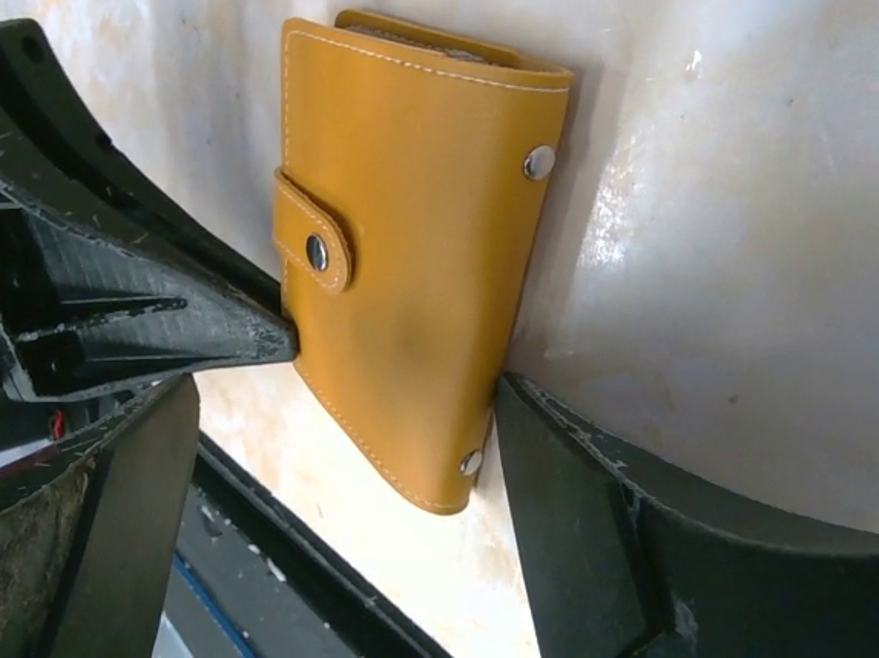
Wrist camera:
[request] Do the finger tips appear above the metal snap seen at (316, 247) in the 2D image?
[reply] No.
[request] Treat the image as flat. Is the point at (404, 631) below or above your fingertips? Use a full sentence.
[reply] In the image, the point at (404, 631) is below the fingertips.
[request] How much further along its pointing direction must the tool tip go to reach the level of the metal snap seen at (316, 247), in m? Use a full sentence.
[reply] The metal snap seen at (316, 247) lies ahead of the gripper tips, along the gripper axis, by 0.036 meters.
